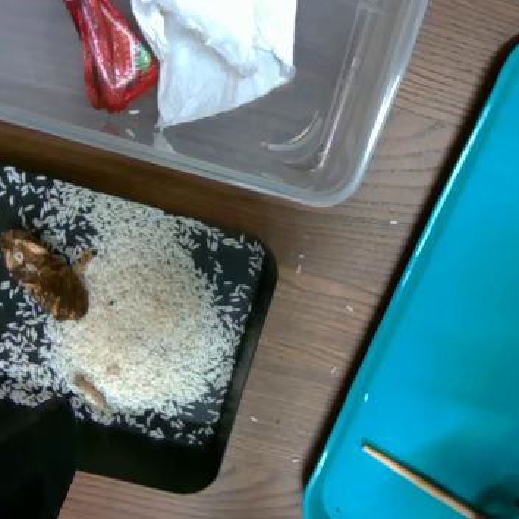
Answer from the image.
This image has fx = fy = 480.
Query: fingertips to the brown scrap under 10 cm?
A: No B: Yes
Result: A: No
Query: Along the tool's pointing axis, how far past the tip is the red wrapper?
A: 57.6 cm B: 22.5 cm C: 92.2 cm D: 36.0 cm
Result: B: 22.5 cm
Query: does the gripper need to shift left to line up with the red wrapper
A: Yes B: No
Result: A: Yes
Query: Does the white napkin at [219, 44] appear on the left or right relative to the tool tip?
A: left B: right
Result: A: left
Query: Determine whether the black tray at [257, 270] is within 20 cm of the end-effector fingertips.
A: Yes B: No
Result: B: No
